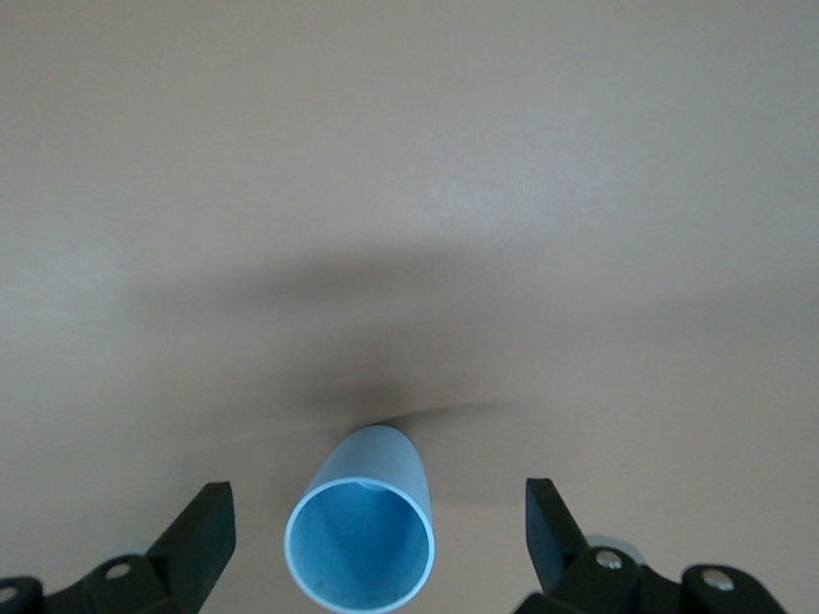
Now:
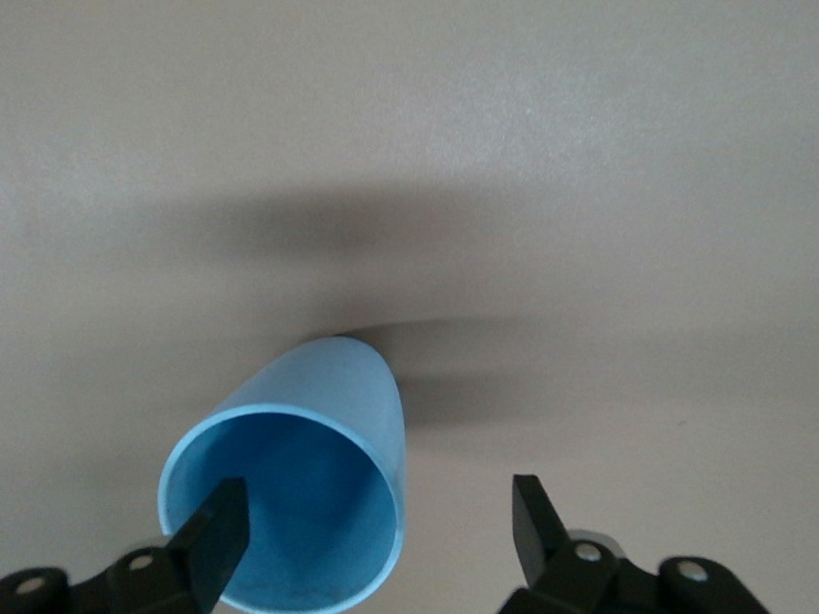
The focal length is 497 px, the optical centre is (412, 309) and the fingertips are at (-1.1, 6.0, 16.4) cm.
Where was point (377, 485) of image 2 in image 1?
[416, 525]
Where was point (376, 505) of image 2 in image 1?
[416, 538]
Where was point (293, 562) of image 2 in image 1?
[368, 578]
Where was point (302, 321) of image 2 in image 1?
[348, 415]
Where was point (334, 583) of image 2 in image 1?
[393, 590]
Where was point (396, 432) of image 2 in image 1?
[423, 489]
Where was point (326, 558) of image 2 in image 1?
[388, 574]
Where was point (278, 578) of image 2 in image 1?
[360, 588]
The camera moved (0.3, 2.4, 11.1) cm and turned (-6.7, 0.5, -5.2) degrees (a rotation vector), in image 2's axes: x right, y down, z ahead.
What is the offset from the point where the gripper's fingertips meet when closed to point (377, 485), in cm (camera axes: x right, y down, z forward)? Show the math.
In image 1: (416, 525)
Lens distortion: small, but the point shifts too little to triangulate reliably
Depth by eye ≈ 19.9 cm
Right of the camera = (x − centre x) × depth / focal length = (377 − 412) × 19.9 / 497 = -1.4 cm
Down from the camera = (y − centre y) × depth / focal length = (485 − 309) × 19.9 / 497 = 7.0 cm
From the fingertips = (right, down, depth) − fingertips = (-1.4, 7.0, 19.9) − (-1.1, 6.0, 16.4) = (-0.3, 1.0, 3.5) cm
Would closing now pinch that exact spot? no
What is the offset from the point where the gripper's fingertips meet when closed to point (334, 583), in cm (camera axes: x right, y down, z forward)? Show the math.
In image 1: (393, 590)
Lens distortion: small
Without the rotation = (393, 590) rotated by (6.7, -0.5, 5.2) degrees = (368, 515)
Parallax in y = 515 − 583 = -68 px
Pixels from centre = 515 − 309 = 206 px
Depth = (focal length × move down − pixels from centre × move ahead) / parallax = (497 × 2.4 − 206 × 11.1) / (-68) = (1192.8 − 2286.6) / (-68) = -1093.8 / (-68) = 16.1 cm
Right of the camera ≈ -2.6 cm
Down from the camera ≈ 9.0 cm
From the fingertips = (right, down, depth) − fingertips = (-2.6, 9.0, 16.1) − (-1.1, 6.0, 16.4) = (-1.5, 3.0, -0.3) cm
Would closing now pinch that exact spot? no
